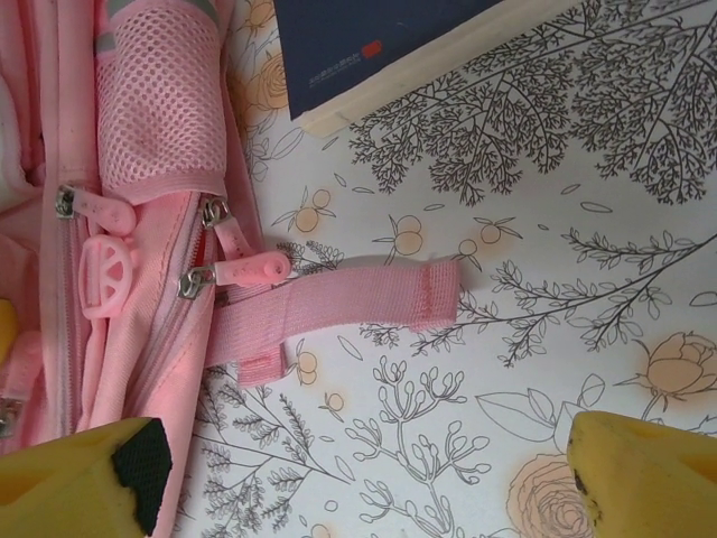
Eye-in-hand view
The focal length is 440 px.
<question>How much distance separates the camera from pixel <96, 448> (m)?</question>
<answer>I'd say 0.075 m.</answer>
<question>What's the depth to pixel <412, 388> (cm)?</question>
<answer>I'd say 16.1 cm.</answer>
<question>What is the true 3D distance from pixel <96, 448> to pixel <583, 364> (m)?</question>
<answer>Around 0.130 m, point to point.</answer>
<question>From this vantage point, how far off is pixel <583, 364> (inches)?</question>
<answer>5.3 in.</answer>
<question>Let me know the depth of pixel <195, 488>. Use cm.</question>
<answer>That's 21.0 cm.</answer>
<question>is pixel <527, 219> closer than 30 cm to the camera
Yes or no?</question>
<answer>Yes.</answer>
